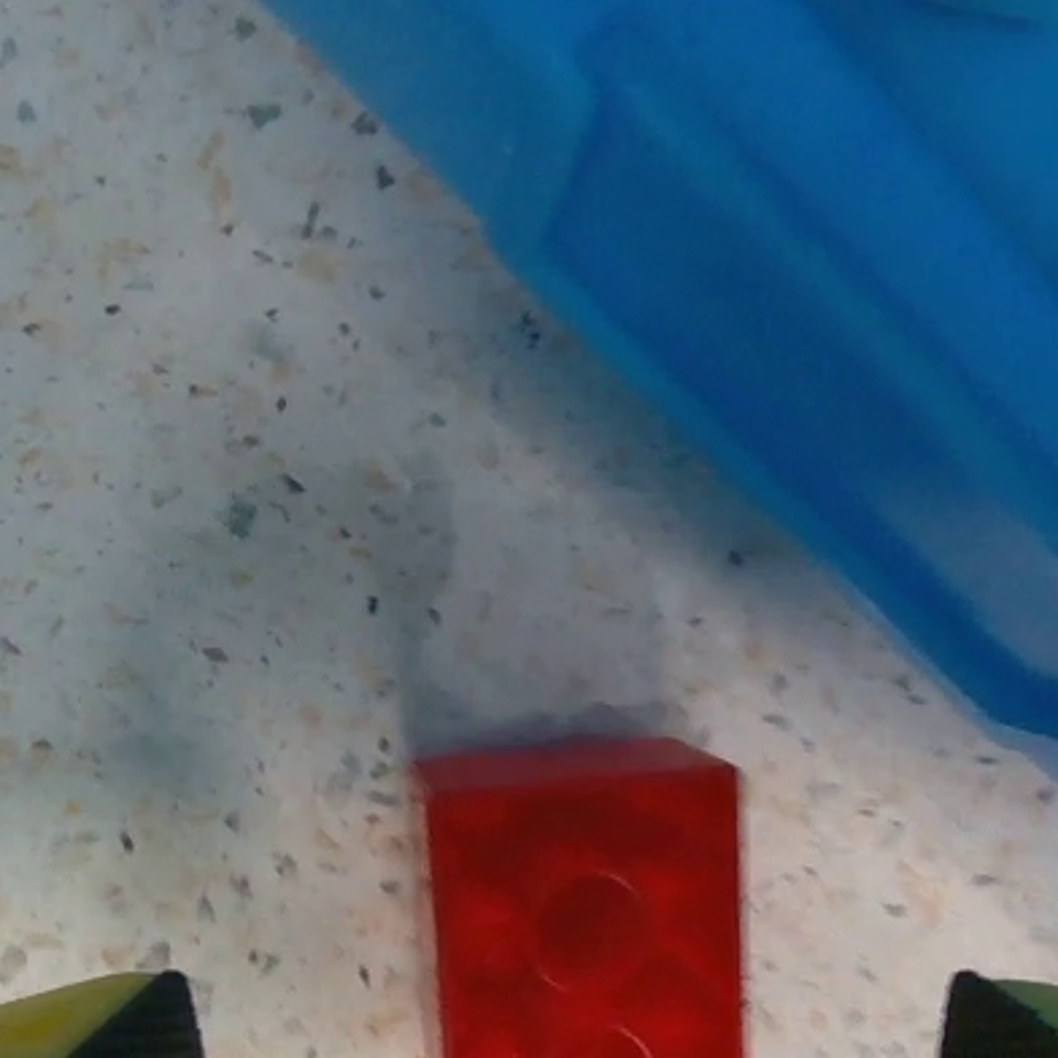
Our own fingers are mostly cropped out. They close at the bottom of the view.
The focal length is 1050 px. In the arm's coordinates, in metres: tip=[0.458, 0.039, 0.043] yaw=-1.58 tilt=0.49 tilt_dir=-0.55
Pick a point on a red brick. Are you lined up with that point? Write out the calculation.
Red brick: at (584, 1037)
Spot straight below the gripper: (541, 987)
Error right in the image: about 0.005 m
Error up in the image: about -0.006 m
Image right, in the arm's axes = (cos(yaw), sin(yaw)) = (cos(-1.58), sin(-1.58)) = (-0.009, -1.000)
Image up, in the arm's axes = (-sin(yaw), cos(yaw)) = (1.000, -0.009)
Move = error right * image right + error up * image up = 0.005 * (-0.009, -1.000) + (-0.006) * (1.000, -0.009) = (-0.006, -0.005) m
New position = tip + move = (0.458, 0.039) + (-0.006, -0.005) = (0.452, 0.034) m
Length of the move = sqrt((-0.006)^2 + (-0.005)^2) = 0.008 m
Lined up (within 0.02 m)? 0.008 < 0.02, so yes
